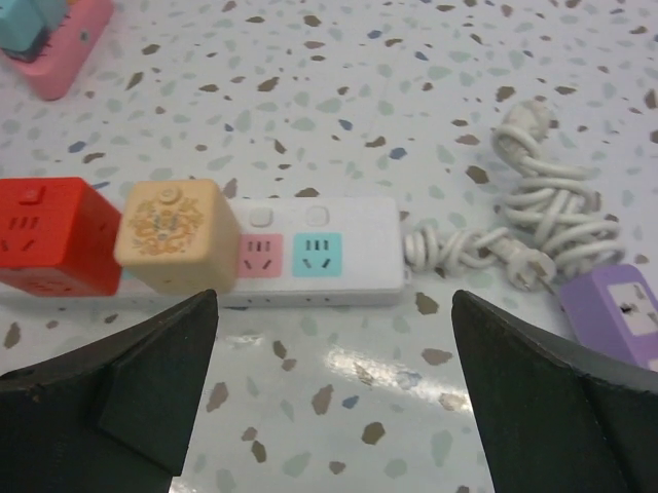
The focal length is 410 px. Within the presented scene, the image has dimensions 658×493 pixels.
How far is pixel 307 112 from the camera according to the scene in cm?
38.0

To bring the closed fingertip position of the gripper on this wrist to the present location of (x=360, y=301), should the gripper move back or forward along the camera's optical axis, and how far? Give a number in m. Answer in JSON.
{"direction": "forward", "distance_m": 0.139}

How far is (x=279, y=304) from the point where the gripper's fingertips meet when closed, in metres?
0.153

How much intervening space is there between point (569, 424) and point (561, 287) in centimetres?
23.9

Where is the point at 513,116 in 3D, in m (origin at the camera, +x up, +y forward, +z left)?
(0.101, 0.297, -0.130)

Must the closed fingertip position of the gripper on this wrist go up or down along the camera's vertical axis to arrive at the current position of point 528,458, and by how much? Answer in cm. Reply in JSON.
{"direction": "down", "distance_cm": 2.8}

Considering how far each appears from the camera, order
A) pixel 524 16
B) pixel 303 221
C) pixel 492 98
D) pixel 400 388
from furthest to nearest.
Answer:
1. pixel 524 16
2. pixel 492 98
3. pixel 303 221
4. pixel 400 388

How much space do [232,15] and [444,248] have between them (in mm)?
355

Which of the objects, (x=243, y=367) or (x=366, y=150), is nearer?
(x=243, y=367)

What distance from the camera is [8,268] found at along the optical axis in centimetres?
22.5

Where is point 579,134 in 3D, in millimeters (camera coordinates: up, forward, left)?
(108, 363, -220)

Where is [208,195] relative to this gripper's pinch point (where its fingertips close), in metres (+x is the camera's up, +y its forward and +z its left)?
(0.052, 0.088, 0.075)

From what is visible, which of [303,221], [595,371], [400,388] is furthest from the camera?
[303,221]

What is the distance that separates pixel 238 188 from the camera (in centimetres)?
34.6

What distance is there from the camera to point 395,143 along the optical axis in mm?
362

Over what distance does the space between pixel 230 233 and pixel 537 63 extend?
1.152ft

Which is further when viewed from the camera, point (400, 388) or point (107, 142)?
point (107, 142)

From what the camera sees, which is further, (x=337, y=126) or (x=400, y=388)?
(x=337, y=126)

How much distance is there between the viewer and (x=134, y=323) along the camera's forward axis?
29.8 centimetres

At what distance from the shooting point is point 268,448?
26.1 cm

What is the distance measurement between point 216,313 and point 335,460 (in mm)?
160

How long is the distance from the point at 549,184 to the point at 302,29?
1.003 feet

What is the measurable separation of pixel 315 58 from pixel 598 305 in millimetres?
338

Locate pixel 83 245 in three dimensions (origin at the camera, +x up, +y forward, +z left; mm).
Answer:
(4, 243, 153)

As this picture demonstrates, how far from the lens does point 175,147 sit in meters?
0.366

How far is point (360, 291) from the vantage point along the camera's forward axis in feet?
0.898

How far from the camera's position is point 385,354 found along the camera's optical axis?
28.5 cm
